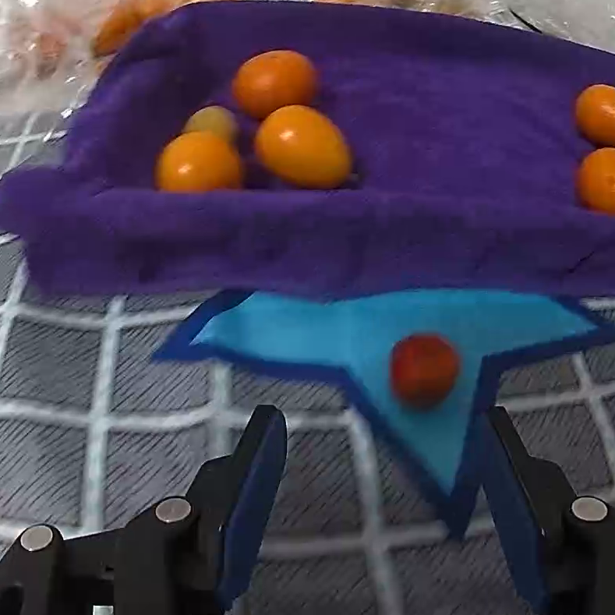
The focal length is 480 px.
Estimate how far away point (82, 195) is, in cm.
12.7
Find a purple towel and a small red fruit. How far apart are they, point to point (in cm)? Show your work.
Purple towel: at (455, 114), depth: about 25.6 cm
Small red fruit: at (425, 365), depth: about 14.0 cm
Gap across the image: about 12.6 cm
Depth gap = 25.6 - 14.0 = 11.6 cm
Total distance = sqrt(gap across the image^2 + depth gap^2) = sqrt(12.6^2 + 11.6^2) = 17.1 cm
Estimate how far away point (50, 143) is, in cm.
19.9
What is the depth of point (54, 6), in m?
0.220
